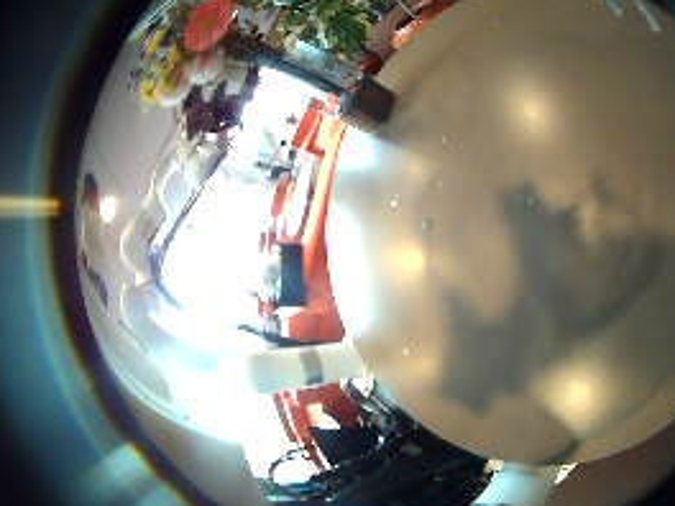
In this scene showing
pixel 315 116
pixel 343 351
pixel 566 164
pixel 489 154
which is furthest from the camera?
pixel 315 116

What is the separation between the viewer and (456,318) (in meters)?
0.184

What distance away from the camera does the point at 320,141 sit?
203.5cm

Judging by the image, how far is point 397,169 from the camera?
0.979 ft

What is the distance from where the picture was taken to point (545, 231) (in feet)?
0.317

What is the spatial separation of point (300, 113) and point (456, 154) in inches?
210.71

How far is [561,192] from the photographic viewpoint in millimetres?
80

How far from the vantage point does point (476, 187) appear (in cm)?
16.3

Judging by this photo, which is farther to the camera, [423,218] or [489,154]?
[423,218]

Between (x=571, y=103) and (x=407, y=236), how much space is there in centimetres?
26.9

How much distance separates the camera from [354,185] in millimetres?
439

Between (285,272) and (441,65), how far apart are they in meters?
1.112

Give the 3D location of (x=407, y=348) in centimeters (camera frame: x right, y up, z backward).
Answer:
(8.8, -14.1, -25.3)

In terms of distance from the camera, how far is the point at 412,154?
265 millimetres

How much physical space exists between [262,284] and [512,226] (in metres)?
1.374

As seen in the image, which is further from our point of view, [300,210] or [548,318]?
[300,210]

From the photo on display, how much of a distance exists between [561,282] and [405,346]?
21.9 cm

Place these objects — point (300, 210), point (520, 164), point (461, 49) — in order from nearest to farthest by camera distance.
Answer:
point (520, 164)
point (461, 49)
point (300, 210)

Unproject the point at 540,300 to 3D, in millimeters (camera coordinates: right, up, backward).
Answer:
(165, -53, -101)

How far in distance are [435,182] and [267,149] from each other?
5094 mm

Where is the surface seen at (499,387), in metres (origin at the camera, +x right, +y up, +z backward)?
(0.142, -0.151, -0.129)

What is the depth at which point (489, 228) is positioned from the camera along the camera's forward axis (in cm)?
15.0

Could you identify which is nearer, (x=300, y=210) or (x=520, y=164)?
(x=520, y=164)
